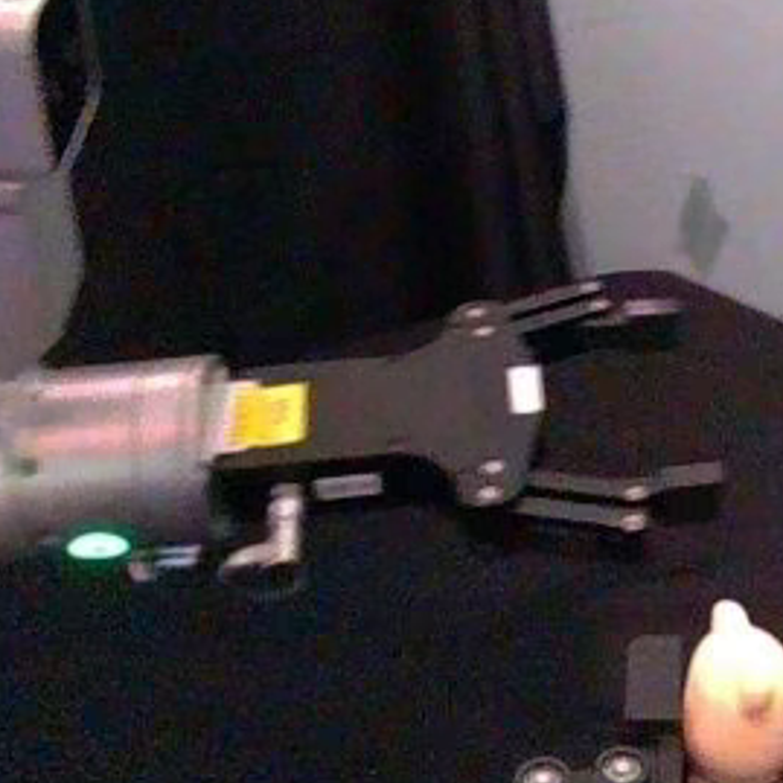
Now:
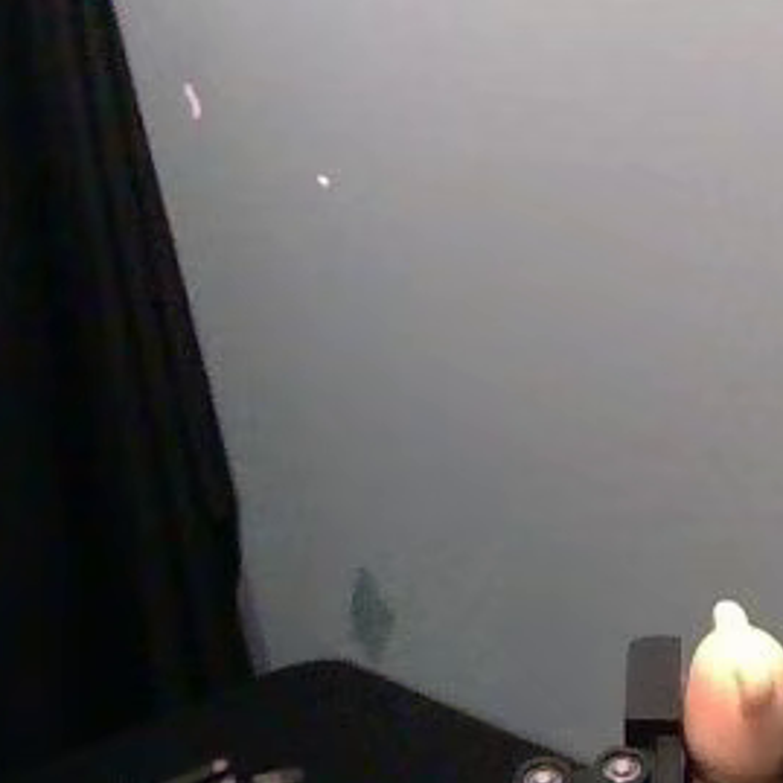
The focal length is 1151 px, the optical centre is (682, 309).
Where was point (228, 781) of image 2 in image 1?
[600, 302]
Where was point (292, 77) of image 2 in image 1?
out of view
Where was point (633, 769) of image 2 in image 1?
on the gripper
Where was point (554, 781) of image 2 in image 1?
on the gripper
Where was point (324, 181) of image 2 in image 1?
out of view
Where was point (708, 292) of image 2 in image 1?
out of view
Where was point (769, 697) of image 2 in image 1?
moved
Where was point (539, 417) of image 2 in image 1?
out of view
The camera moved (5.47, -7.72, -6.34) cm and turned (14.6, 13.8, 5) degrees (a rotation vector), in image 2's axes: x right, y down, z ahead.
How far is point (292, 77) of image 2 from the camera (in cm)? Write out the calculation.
Same point in image 1: out of view, so can't triangulate
Estimated depth ≈ 78.0 cm
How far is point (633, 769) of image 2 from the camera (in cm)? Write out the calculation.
Same point in image 1: it moves with the camera, so can't triangulate
Estimated depth ≈ 13.6 cm
